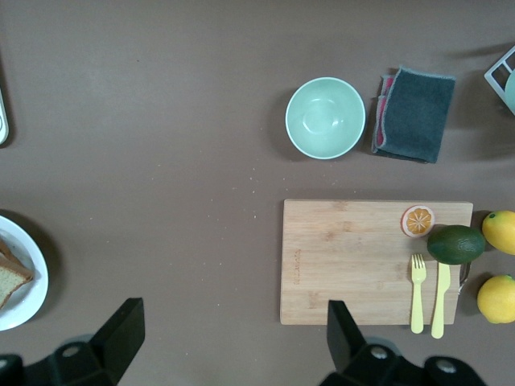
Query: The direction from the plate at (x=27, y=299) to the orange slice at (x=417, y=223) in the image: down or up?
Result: up
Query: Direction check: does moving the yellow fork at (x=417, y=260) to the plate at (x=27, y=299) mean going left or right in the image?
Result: left
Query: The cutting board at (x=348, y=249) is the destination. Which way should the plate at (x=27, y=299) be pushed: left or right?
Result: right
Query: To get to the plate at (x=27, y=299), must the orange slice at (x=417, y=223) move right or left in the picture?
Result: left
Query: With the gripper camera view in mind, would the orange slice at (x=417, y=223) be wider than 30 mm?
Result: yes
